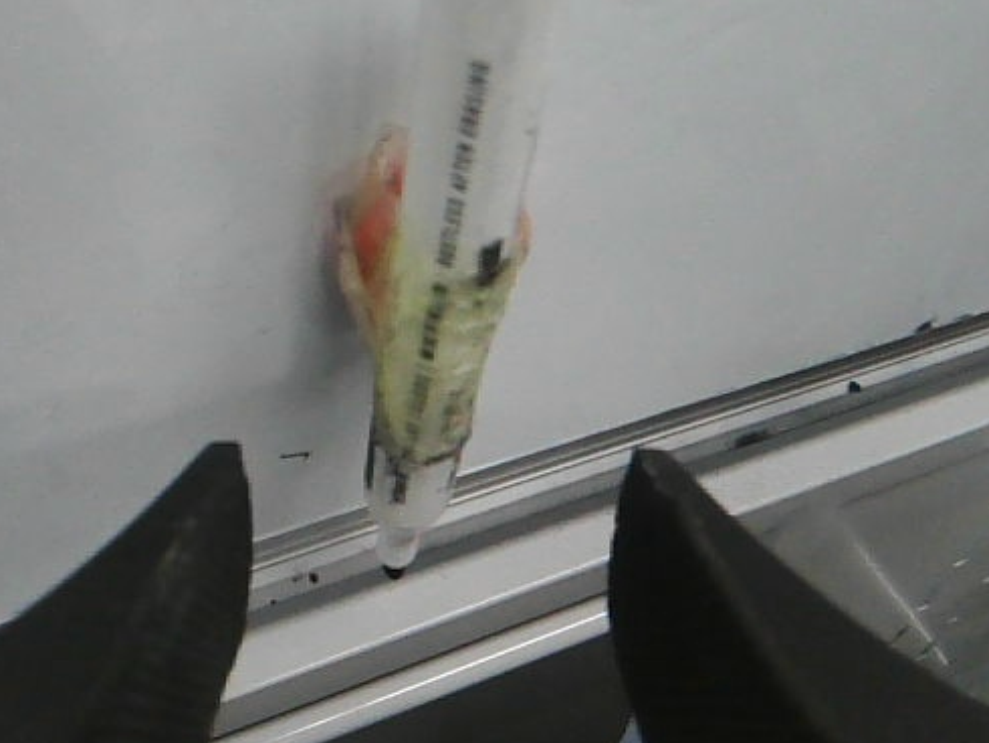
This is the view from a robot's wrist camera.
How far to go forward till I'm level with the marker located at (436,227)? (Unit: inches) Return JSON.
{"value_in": 0.7}

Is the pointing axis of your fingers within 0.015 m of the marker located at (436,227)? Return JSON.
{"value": false}

